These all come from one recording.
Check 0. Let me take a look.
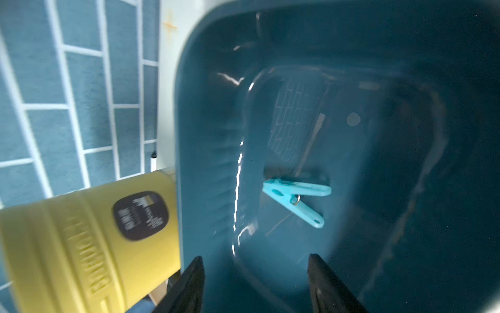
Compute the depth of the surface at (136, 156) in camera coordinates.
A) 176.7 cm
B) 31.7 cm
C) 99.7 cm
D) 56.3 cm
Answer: B
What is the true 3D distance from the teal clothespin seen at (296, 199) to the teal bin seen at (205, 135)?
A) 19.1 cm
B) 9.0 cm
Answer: B
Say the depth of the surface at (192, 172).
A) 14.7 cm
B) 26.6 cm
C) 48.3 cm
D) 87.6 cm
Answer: A
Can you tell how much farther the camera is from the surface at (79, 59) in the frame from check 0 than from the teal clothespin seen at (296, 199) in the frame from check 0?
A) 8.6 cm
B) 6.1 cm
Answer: B
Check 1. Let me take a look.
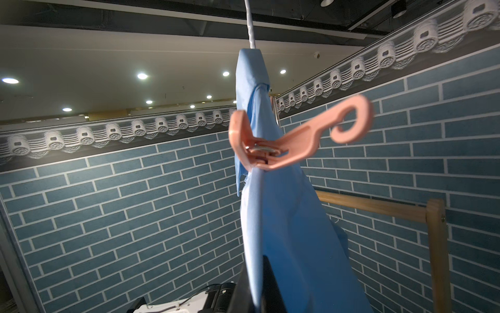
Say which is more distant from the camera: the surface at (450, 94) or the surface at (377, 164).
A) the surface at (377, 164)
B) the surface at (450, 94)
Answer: A
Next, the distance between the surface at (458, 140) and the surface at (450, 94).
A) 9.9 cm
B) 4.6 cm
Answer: A
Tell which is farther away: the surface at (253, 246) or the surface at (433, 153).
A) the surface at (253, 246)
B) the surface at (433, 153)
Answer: B
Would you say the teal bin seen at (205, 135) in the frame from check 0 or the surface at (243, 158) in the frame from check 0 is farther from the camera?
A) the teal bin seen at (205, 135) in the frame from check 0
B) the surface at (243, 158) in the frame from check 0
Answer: B
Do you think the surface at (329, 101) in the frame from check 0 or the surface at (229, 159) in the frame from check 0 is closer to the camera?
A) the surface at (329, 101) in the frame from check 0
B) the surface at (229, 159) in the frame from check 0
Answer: A
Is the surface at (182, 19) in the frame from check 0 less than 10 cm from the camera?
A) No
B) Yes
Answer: A
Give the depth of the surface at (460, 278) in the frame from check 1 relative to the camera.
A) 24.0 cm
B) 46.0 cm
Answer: B
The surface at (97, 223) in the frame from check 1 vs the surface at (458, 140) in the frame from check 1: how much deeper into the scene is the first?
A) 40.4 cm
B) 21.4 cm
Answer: B
